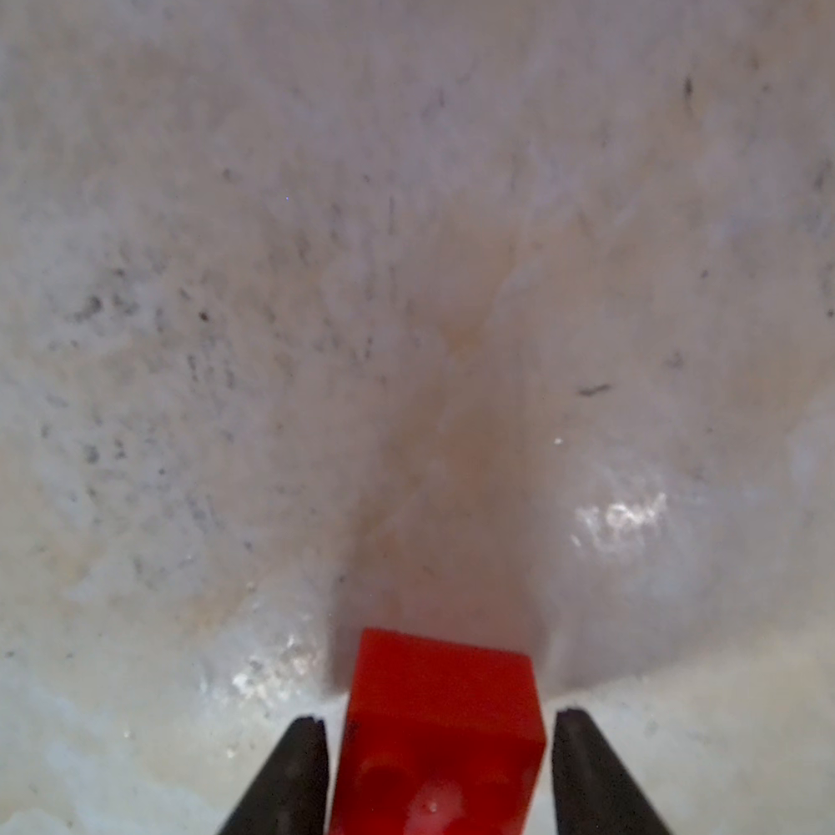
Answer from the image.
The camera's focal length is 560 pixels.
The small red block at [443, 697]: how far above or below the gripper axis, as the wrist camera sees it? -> Up: 0.5 inches.
